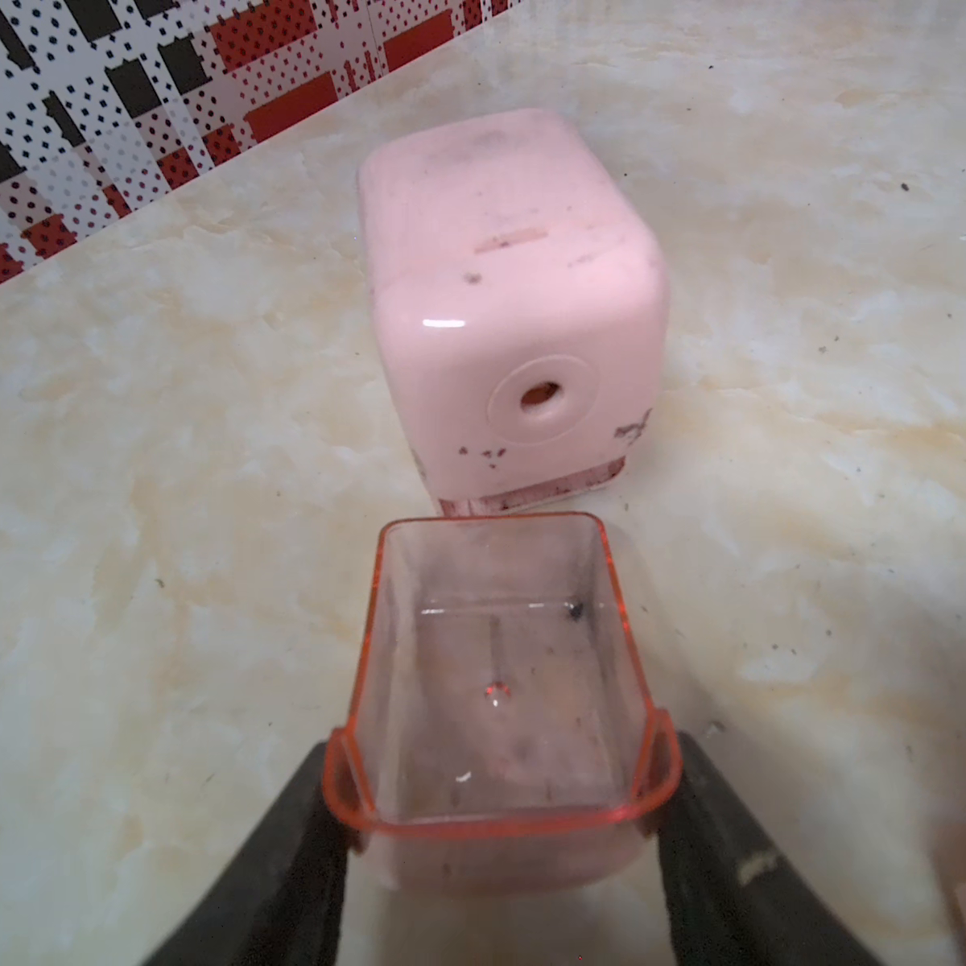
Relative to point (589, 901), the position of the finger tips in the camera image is higher.
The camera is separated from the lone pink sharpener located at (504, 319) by 4 in.
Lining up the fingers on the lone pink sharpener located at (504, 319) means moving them 0 in to the right and 3 in up.
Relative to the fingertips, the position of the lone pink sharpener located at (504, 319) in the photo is higher.
